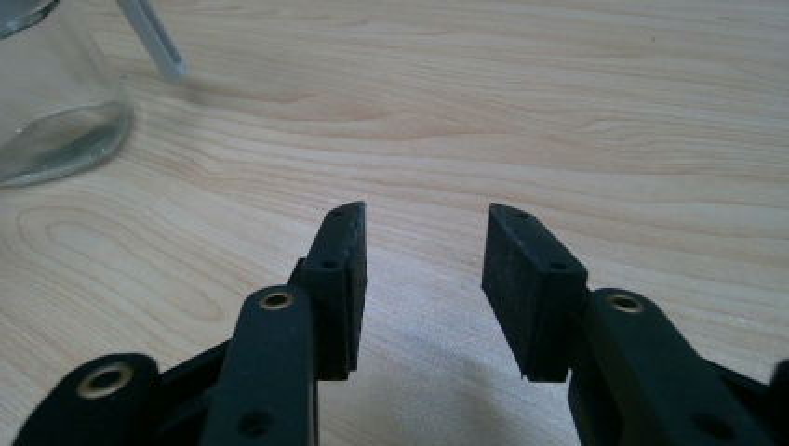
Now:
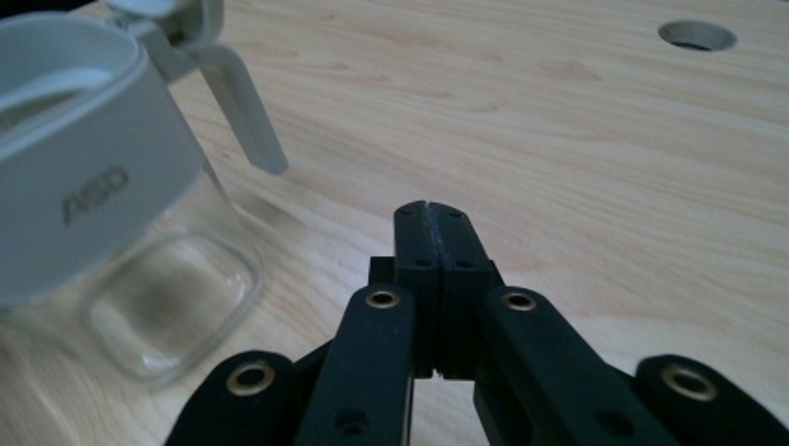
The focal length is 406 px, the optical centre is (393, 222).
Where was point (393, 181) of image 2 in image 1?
[274, 76]
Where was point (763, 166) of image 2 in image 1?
[575, 37]
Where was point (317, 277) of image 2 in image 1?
[202, 144]
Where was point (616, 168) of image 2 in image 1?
[461, 49]
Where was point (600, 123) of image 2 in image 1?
[453, 22]
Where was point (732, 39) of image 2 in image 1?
out of view
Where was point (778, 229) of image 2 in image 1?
[578, 74]
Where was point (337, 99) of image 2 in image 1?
[230, 28]
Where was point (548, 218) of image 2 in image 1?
[400, 85]
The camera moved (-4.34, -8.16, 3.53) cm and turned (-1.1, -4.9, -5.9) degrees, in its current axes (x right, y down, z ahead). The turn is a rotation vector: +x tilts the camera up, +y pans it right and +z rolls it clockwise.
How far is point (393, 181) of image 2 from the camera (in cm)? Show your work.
Match in image 1: (274, 76)
Lens distortion: small
Without the rotation = (274, 76) rotated by (1.1, 4.9, 5.9) degrees = (326, 61)
Parallax in y = 61 - 181 = -120 px
Pixels from centre = 61 - 222 = -161 px
Depth = (focal length × move down - pixels from centre × move ahead) / parallax = (406 × (-8.16) - (-161) × 3.53) / (-120) = (-3312.96 - (-568.33)) / (-120) = -2744.63 / (-120) = 22.9 cm
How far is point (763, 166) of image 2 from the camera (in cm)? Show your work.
Match in image 1: (575, 37)
Lens distortion: small
Without the rotation = (575, 37) rotated by (1.1, 4.9, 5.9) degrees = (640, 41)
Parallax in y = 41 - 166 = -125 px
Pixels from centre = 41 - 222 = -181 px
Depth = (focal length × move down - pixels from centre × move ahead) / parallax = (406 × (-8.16) - (-181) × 3.53) / (-125) = (-3312.96 - (-638.93)) / (-125) = -2674.03 / (-125) = 21.4 cm
